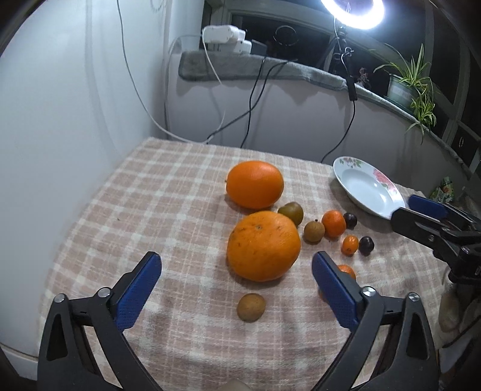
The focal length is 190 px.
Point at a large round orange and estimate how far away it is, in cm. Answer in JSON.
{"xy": [264, 242], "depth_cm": 15.3}
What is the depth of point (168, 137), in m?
0.51
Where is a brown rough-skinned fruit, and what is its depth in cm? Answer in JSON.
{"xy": [251, 307], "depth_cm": 13.9}
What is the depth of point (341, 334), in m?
0.13
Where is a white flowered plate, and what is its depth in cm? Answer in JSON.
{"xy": [369, 189], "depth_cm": 31.6}
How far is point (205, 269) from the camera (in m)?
0.18
